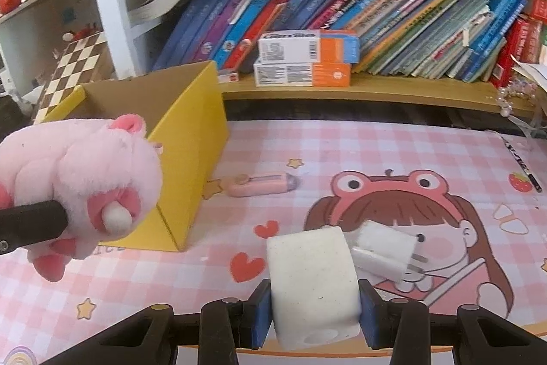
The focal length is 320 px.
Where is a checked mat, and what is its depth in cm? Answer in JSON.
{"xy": [410, 147], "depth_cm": 42.3}
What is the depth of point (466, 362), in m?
0.064
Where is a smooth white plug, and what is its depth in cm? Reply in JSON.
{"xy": [384, 251], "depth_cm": 27.1}
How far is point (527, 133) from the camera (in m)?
0.431
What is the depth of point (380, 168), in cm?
39.1
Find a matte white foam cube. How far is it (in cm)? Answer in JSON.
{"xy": [313, 285], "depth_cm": 13.0}
